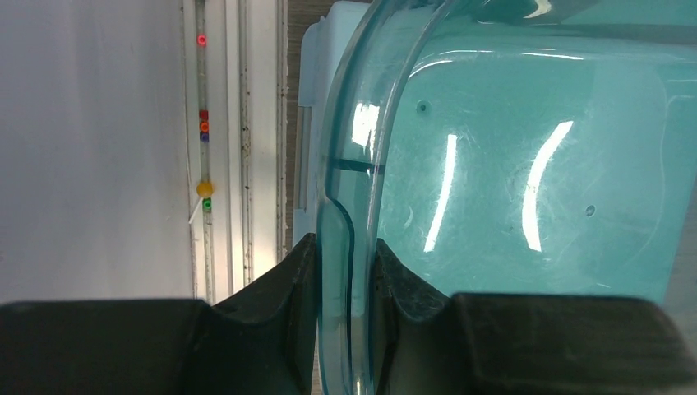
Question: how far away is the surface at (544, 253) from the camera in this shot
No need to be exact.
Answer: The camera is 240 mm from the surface at (544, 253).

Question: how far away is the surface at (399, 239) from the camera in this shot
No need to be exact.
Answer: The camera is 219 mm from the surface at (399, 239).

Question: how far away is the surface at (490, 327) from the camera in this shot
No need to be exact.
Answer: The camera is 33 mm from the surface at (490, 327).

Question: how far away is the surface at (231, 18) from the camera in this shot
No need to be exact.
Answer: The camera is 281 mm from the surface at (231, 18).

